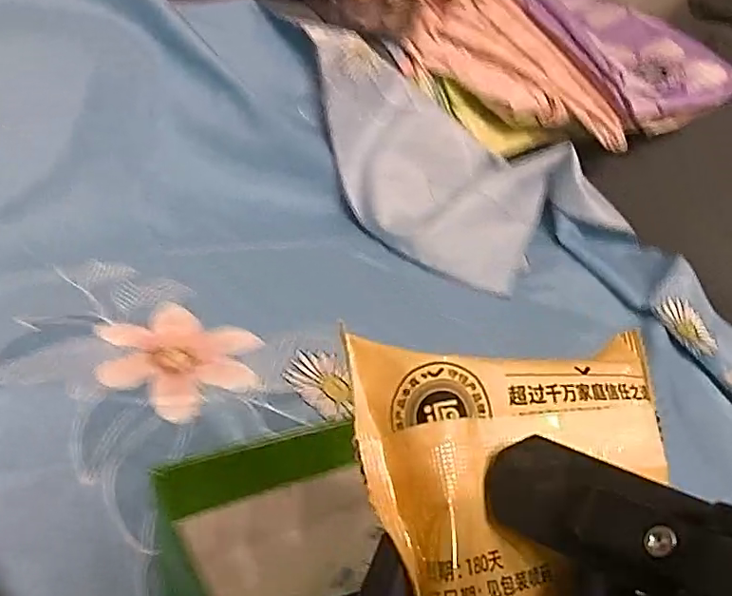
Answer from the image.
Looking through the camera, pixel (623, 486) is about 84 millimetres away.
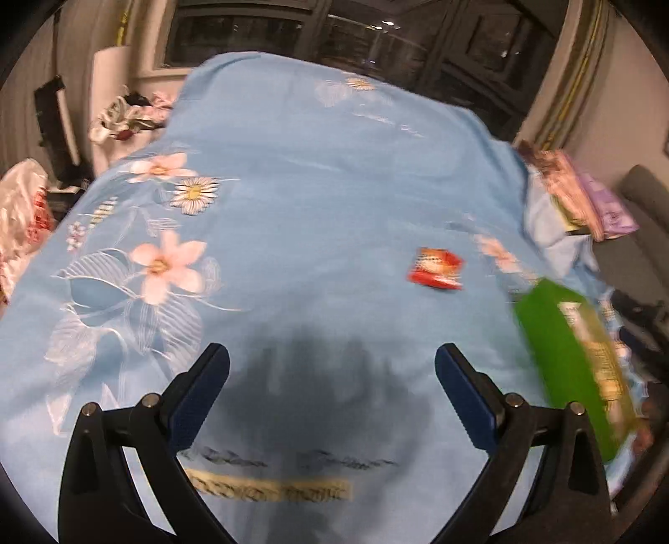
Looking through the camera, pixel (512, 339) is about 261 millimetres away.
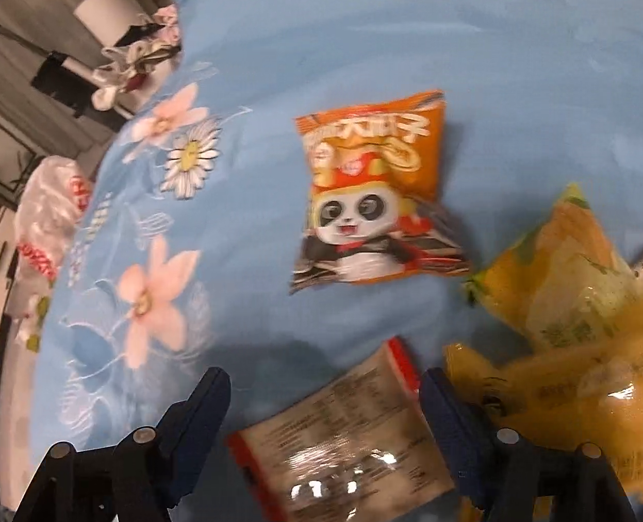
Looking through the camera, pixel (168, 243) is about 201 millimetres away.
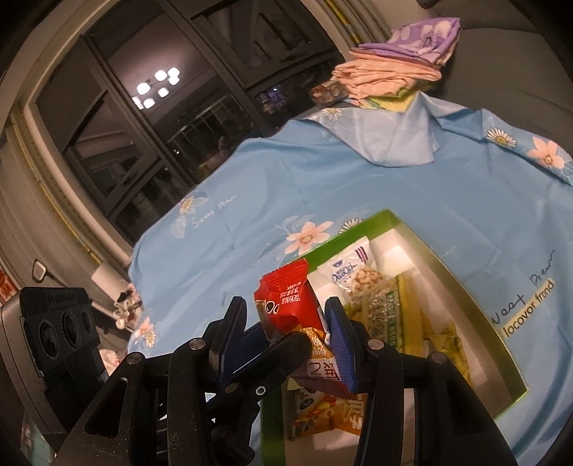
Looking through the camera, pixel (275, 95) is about 1057 millimetres away.
